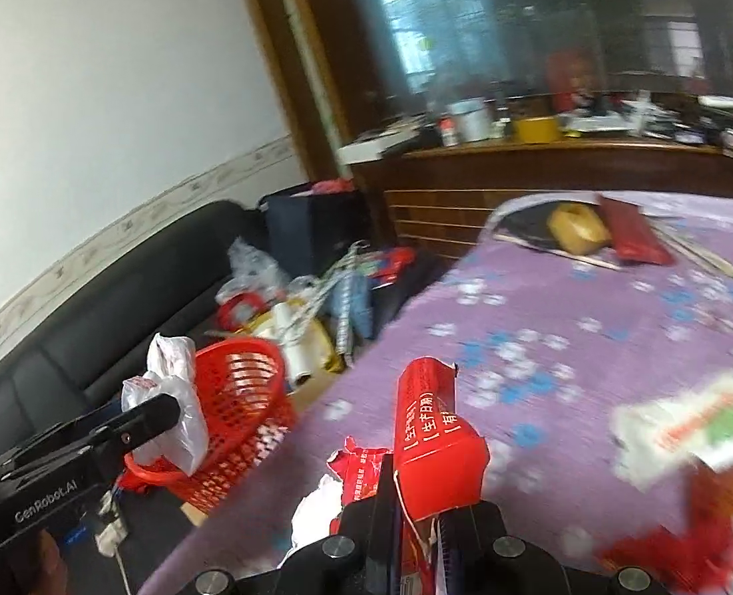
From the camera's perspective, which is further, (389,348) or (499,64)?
(499,64)

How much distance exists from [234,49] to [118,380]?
53.59 inches

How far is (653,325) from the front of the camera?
1.060 feet

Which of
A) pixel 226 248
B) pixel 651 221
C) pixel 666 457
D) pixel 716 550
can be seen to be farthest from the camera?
pixel 226 248

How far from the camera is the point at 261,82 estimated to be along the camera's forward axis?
61.45 inches

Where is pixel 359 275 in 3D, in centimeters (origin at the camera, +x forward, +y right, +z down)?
(118.5, -2.2, -6.4)

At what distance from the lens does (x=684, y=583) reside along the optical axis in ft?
0.369

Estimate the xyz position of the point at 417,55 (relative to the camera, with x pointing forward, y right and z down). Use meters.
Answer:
(1.132, 0.136, -0.779)

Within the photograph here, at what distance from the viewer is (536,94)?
0.904 metres

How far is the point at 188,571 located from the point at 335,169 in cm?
149.9

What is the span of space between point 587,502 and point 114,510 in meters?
1.028

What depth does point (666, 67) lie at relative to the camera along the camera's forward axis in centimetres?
64.2

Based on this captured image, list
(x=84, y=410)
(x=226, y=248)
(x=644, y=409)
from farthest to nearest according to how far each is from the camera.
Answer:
(x=226, y=248)
(x=84, y=410)
(x=644, y=409)

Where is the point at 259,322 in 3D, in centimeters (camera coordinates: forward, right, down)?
(109.2, -29.1, 6.3)

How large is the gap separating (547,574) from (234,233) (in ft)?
4.538

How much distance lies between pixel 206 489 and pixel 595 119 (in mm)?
998

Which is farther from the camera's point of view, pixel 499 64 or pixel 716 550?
pixel 499 64

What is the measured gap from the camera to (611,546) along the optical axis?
6.78 inches

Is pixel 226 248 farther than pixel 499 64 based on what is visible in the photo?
Yes

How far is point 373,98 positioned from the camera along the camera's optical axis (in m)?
1.308

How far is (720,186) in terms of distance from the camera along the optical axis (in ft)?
1.845

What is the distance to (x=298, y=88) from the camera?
1393mm

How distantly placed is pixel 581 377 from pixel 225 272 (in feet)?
3.895
